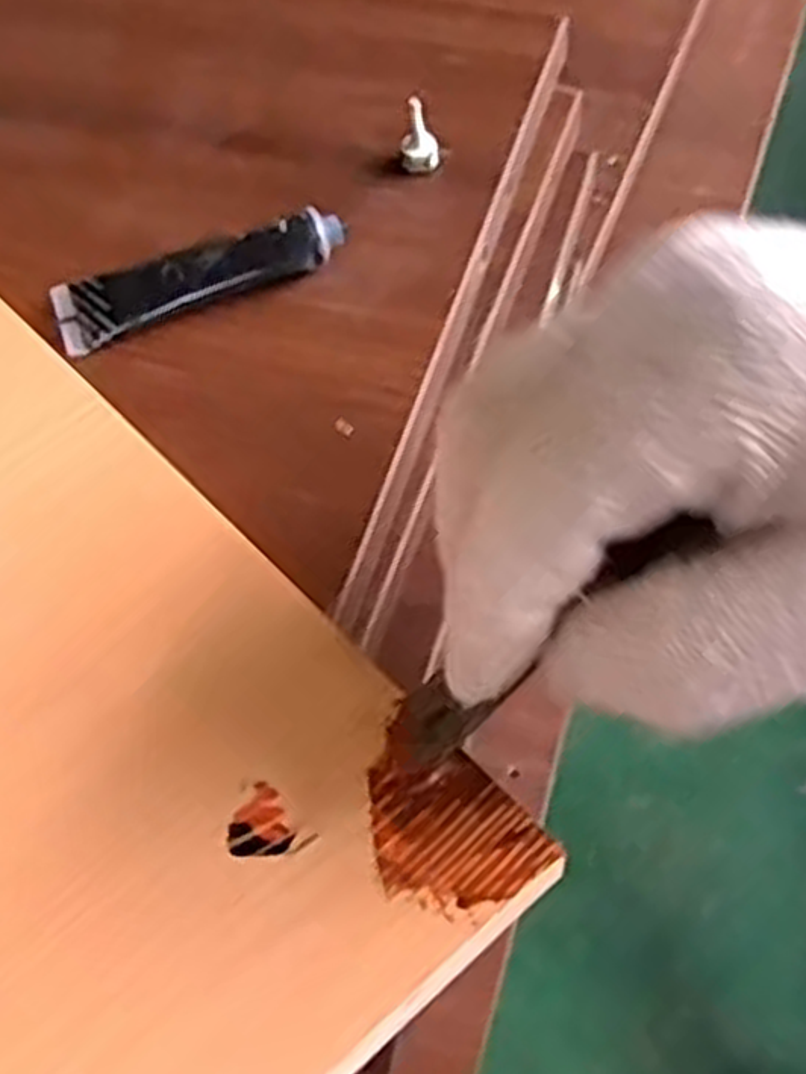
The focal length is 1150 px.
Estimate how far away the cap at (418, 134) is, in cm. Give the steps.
Edges: (417, 95), (417, 176)
Actual size ≈ 2.7 cm
Size in the image = 176 − 95 = 81 px
Depth = focal length × actual size ÷ size in the image = 1150 × 2.7 ÷ 81 = 38.3 cm
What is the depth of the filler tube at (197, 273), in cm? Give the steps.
Edges: (55, 326), (345, 235)
Actual size ≈ 9.5 cm
Size in the image = √((345 − 55)² + (326 − 235)²) = 304 px
Depth = focal length × actual size ÷ size in the image = 1150 × 9.5 ÷ 304 = 35.9 cm
